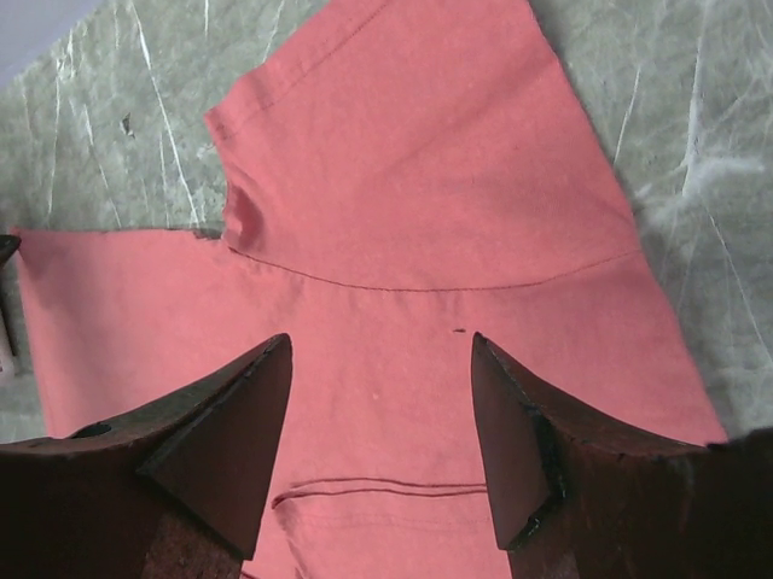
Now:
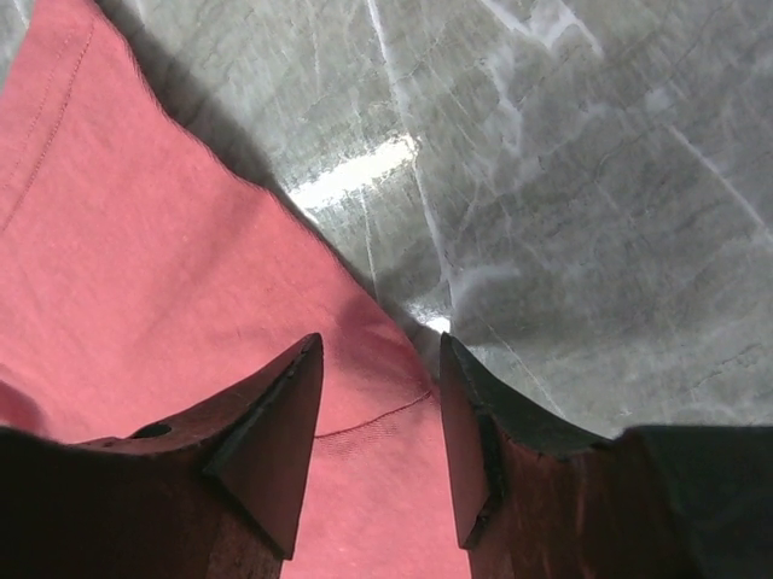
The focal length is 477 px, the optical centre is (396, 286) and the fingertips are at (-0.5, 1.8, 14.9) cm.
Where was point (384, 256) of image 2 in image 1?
[635, 134]
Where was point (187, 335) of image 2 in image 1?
[423, 178]
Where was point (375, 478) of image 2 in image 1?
[546, 332]
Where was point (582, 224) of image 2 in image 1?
out of view
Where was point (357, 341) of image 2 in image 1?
[584, 199]
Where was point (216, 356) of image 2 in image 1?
[442, 199]
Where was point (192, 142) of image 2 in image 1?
[520, 2]
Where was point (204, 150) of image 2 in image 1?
[527, 9]
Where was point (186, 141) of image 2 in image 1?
[513, 2]
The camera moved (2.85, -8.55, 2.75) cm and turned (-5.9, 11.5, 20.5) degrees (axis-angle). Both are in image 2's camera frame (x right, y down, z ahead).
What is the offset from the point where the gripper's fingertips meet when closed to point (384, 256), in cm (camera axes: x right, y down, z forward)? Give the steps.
Same point in image 1: (635, 134)
Lens distortion: small
Without the rotation = (635, 134) rotated by (5.9, -11.5, -20.5) degrees = (461, 33)
Parallax in y = 33 - 256 = -223 px
Pixels from centre = 33 - 286 = -253 px
Depth = (focal length × move down - pixels from centre × move ahead) / parallax = (477 × (-8.55) - (-253) × 2.75) / (-223) = (-4078.35 - (-695.75)) / (-223) = -3382.6 / (-223) = 15.2 cm
Right of the camera = (x - centre x) × depth / focal length = (384 - 396) × 15.2 / 477 = -0.4 cm
Down from the camera = (y - centre y) × depth / focal length = (256 - 286) × 15.2 / 477 = -1.0 cm
Offset = (right, down, depth) - fingertips = (-0.4, -1.0, 15.2) - (-0.5, 1.8, 14.9) = (0.1, -2.8, 0.3) cm
Between the fingers? no
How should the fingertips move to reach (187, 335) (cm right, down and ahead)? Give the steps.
Same point in image 1: (423, 178)
Lens distortion: small
Without the rotation = (423, 178) rotated by (5.9, -11.5, -20.5) degrees = (277, 138)
Parallax in y = 138 - 335 = -197 px
Pixels from centre = 138 - 286 = -148 px
Depth = (focal length × move down - pixels from centre × move ahead) / parallax = (477 × (-8.55) - (-148) × 2.75) / (-197) = (-4078.35 - (-407)) / (-197) = -3671.35 / (-197) = 18.6 cm
Right of the camera = (x - centre x) × depth / focal length = (187 - 396) × 18.6 / 477 = -8.1 cm
Down from the camera = (y - centre y) × depth / focal length = (335 - 286) × 18.6 / 477 = 1.9 cm
Offset = (right, down, depth) - fingertips = (-8.1, 1.9, 18.6) - (-0.5, 1.8, 14.9) = (-7.6, 0.1, 3.7) cm
Between the fingers? no
